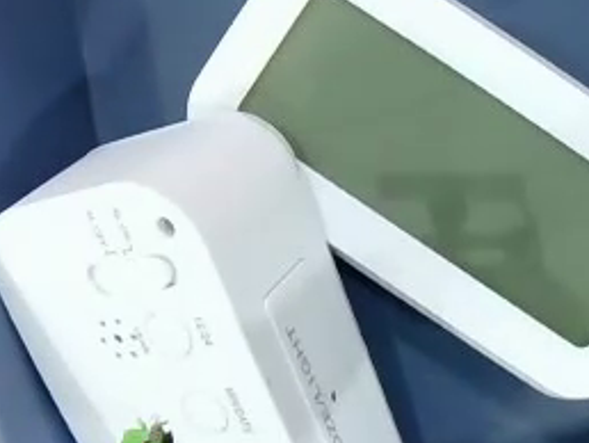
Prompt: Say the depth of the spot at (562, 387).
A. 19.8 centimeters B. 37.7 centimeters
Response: A. 19.8 centimeters

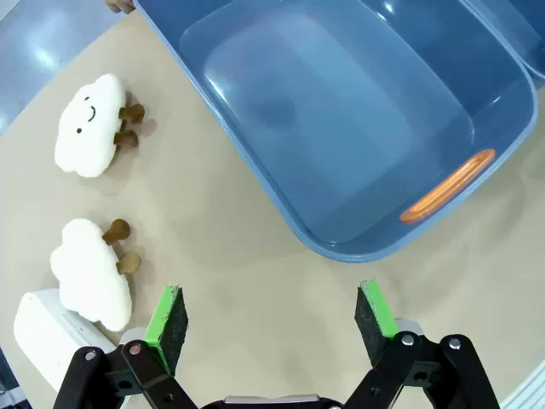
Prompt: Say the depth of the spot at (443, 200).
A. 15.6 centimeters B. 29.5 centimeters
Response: A. 15.6 centimeters

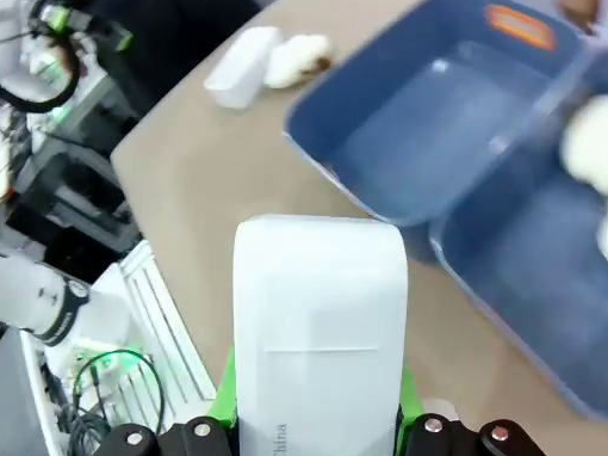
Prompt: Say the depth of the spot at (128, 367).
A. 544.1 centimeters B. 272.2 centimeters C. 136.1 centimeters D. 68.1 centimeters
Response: D. 68.1 centimeters

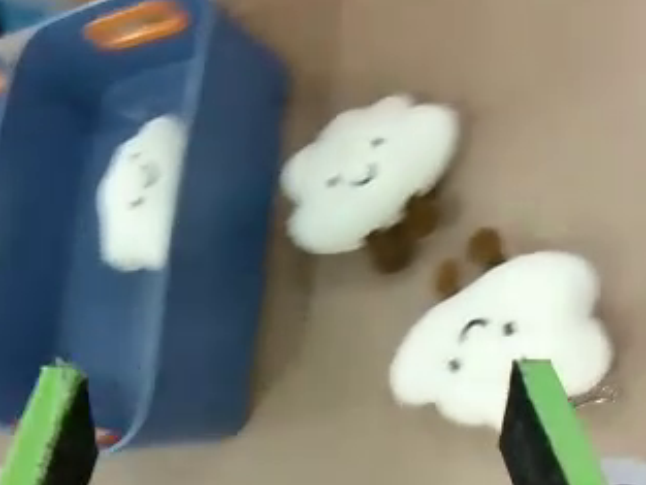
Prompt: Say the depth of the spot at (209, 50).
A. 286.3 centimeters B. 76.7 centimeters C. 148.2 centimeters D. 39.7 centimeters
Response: D. 39.7 centimeters

